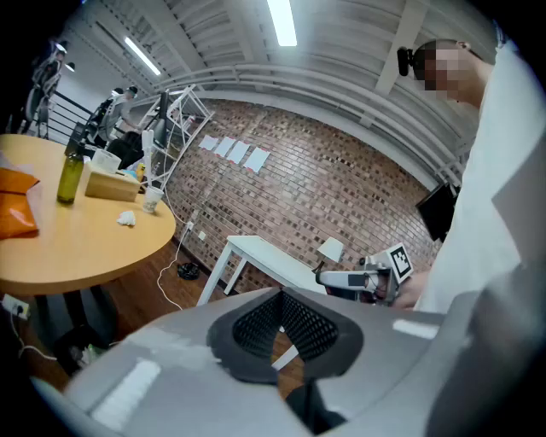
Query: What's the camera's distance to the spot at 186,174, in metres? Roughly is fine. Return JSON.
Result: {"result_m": 1.61}
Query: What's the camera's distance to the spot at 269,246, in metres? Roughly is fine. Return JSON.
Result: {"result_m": 1.18}
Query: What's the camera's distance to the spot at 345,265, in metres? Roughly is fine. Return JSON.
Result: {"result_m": 1.20}
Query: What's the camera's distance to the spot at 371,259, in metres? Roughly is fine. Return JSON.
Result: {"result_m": 0.22}
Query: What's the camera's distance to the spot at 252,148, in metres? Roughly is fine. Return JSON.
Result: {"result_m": 1.47}
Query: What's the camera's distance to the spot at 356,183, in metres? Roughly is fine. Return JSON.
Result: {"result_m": 1.25}
